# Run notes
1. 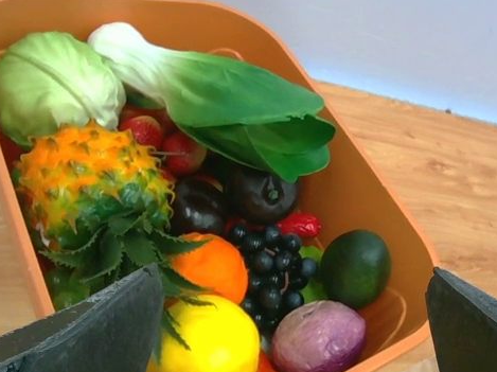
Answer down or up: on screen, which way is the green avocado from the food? up
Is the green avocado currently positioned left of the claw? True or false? false
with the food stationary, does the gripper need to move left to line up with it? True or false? false
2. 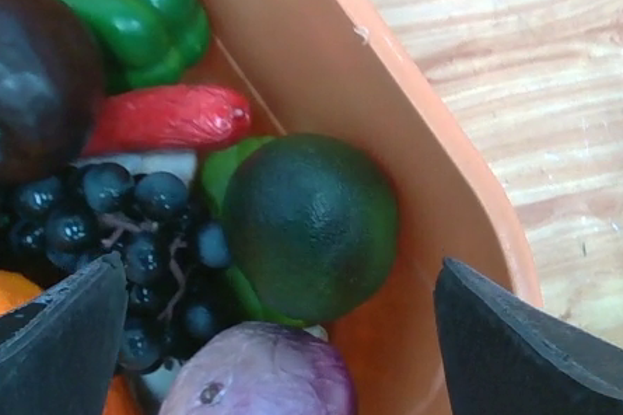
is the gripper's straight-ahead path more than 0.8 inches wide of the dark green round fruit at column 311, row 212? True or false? false
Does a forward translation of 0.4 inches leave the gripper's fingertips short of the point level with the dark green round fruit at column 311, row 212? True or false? true
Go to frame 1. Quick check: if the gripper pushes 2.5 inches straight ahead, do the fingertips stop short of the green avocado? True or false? true
